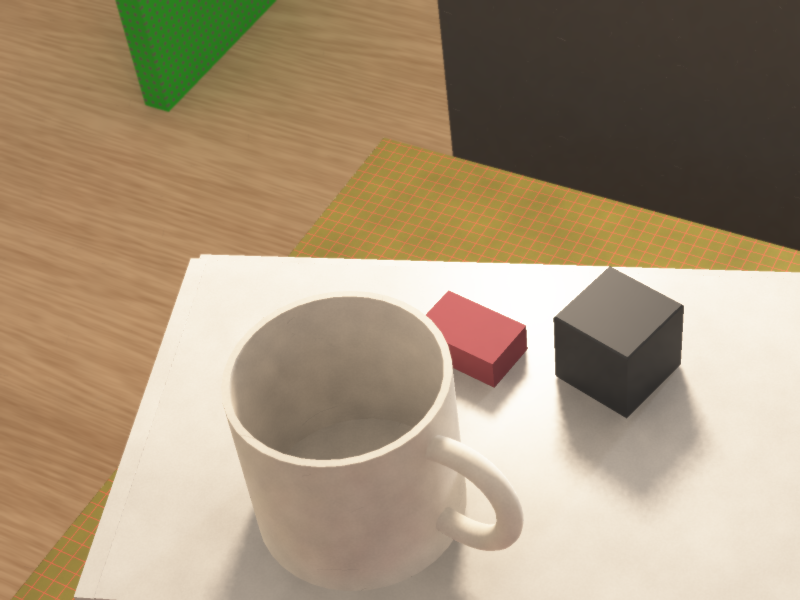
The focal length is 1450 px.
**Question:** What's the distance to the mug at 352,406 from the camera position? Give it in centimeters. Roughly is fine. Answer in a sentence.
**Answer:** The depth is 62 cm.

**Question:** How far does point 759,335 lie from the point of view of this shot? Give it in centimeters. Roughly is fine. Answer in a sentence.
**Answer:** I'd estimate 64 cm.

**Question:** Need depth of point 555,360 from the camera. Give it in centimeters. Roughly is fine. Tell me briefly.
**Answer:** About 62 cm from the camera.

